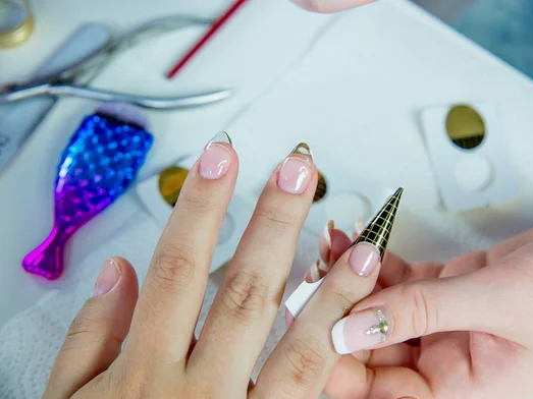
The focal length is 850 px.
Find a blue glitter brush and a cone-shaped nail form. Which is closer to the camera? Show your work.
Blue glitter brush: pixel (92, 177), depth ≈ 35.7 cm
Cone-shaped nail form: pixel (381, 225), depth ≈ 29.4 cm
Comparison: 29.4 < 35.7
Closer: cone-shaped nail form
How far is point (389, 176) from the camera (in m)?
0.373
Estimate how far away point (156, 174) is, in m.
0.367
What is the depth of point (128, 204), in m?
0.363
